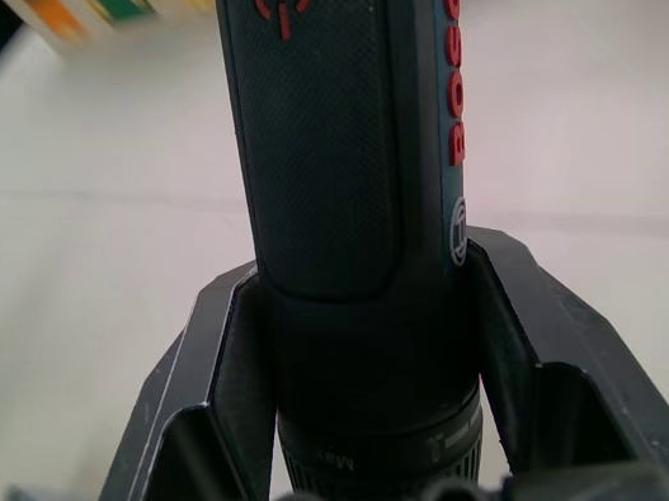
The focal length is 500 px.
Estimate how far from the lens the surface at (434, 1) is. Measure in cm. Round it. Approx. 6 cm
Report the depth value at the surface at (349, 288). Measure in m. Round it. Approx. 0.07 m
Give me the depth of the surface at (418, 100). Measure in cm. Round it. Approx. 6 cm
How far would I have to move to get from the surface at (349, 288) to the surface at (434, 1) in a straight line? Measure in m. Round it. Approx. 0.04 m
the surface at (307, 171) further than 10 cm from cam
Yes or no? No
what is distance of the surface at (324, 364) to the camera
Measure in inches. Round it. Approx. 3 in
